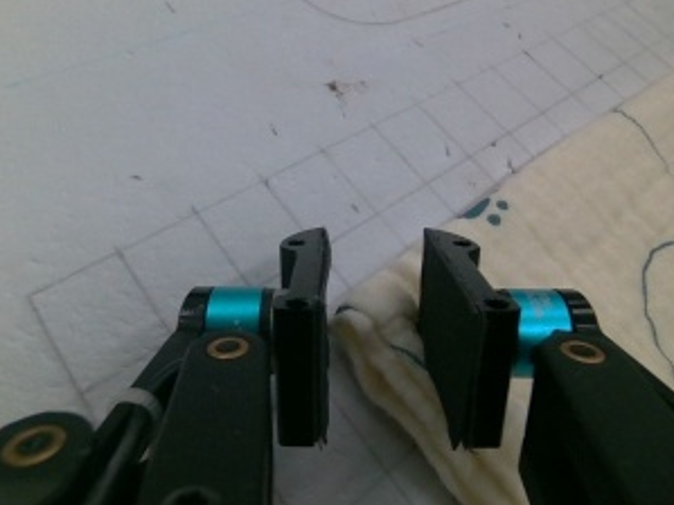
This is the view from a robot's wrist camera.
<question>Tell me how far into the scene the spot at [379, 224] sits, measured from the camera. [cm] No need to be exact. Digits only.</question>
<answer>13</answer>
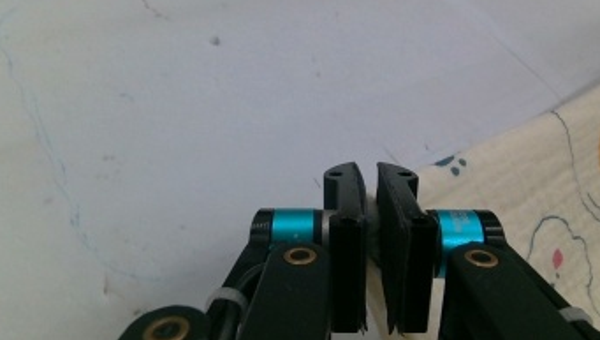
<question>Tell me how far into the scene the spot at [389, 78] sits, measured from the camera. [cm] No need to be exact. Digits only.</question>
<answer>22</answer>
